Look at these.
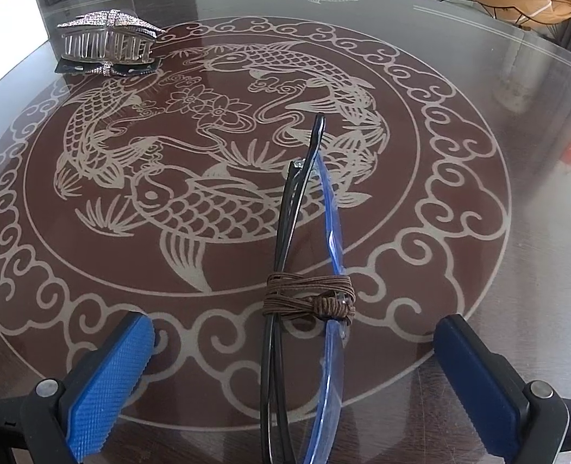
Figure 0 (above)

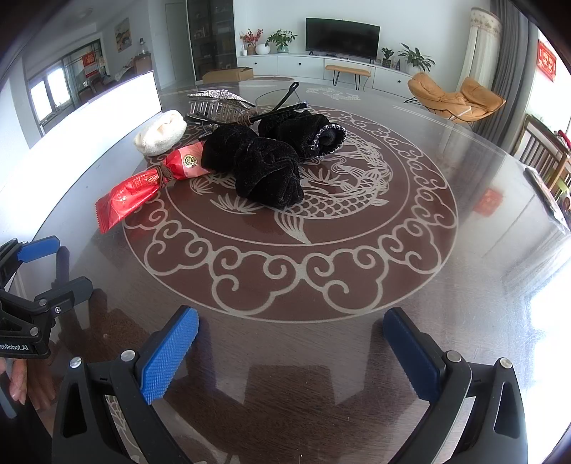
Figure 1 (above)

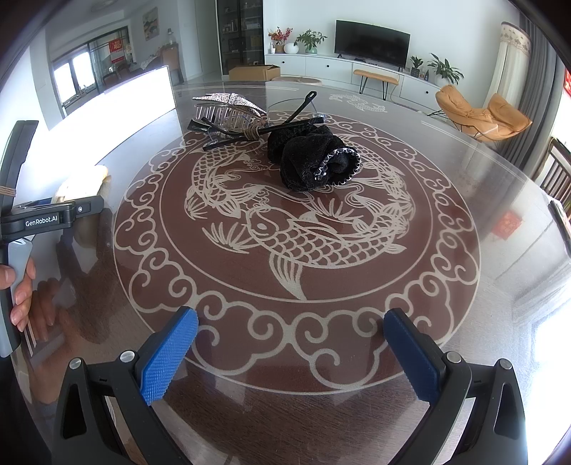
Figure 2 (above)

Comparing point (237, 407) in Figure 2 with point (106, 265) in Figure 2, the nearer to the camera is point (237, 407) in Figure 2.
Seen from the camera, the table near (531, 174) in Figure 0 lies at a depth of 16.0 cm.
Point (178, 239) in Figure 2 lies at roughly 14.6 cm from the camera.
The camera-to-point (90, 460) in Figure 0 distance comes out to 8.5 cm.
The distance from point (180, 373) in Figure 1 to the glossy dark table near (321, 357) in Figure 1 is 7.7 cm.
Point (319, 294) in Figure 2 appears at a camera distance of 12.3 cm.
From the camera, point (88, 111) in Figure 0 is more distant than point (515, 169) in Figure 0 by 3.7 cm.
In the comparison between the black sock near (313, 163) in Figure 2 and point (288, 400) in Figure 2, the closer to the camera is point (288, 400) in Figure 2.
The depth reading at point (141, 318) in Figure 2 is 11.0 cm.
